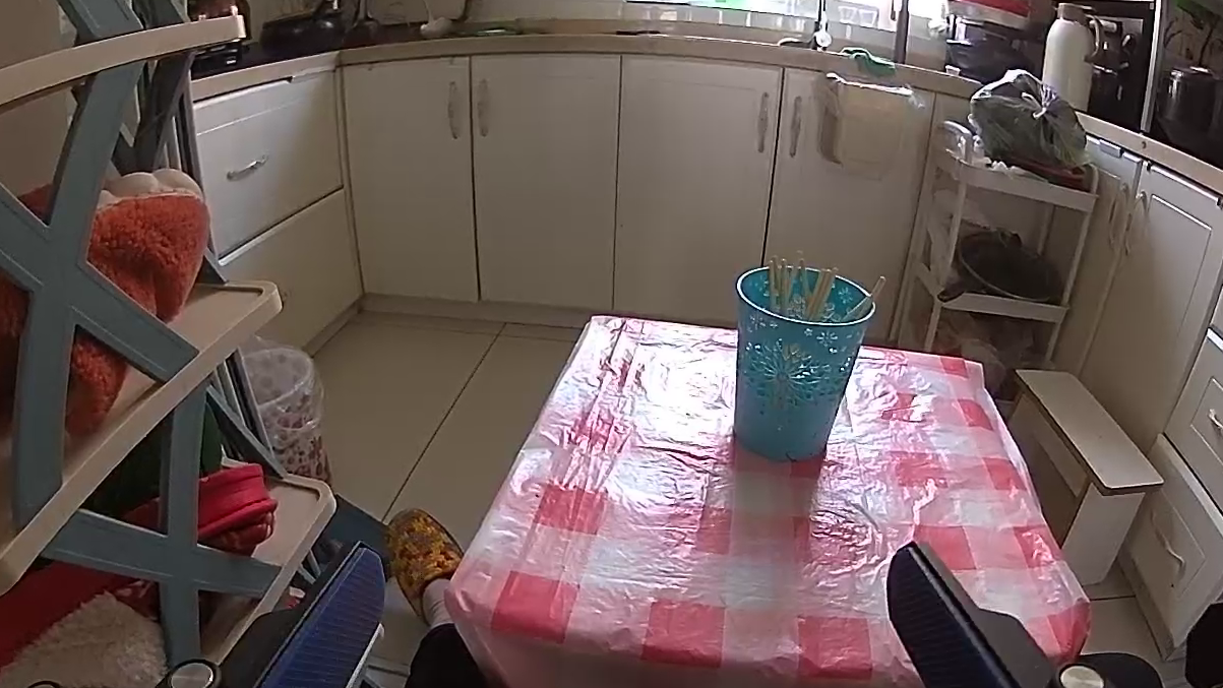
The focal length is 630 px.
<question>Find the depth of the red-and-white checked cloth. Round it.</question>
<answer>About 48 centimetres from the camera.</answer>
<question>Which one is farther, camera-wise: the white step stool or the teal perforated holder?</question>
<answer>The white step stool is more distant.</answer>
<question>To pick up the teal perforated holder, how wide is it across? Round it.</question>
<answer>Maybe 11 centimetres.</answer>
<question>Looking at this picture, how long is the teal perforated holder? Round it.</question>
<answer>I'd guess 20 centimetres.</answer>
